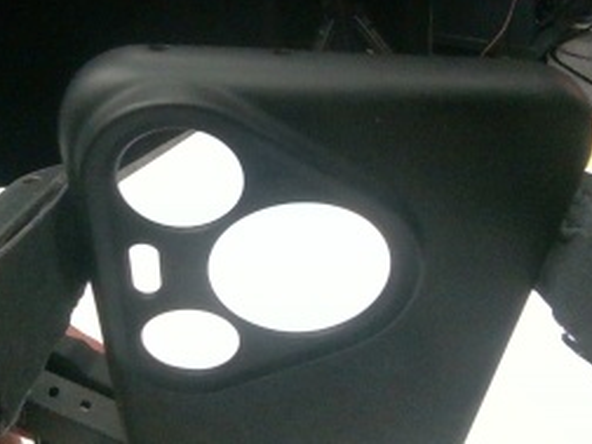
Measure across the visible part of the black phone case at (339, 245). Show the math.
Actual size ≈ 7.5 cm
Opposite edges: (88, 245), (548, 245)
Size in pixels = 548 - 88 = 460 px
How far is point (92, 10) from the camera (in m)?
1.002
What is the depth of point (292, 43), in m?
1.508
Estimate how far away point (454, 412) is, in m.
0.100
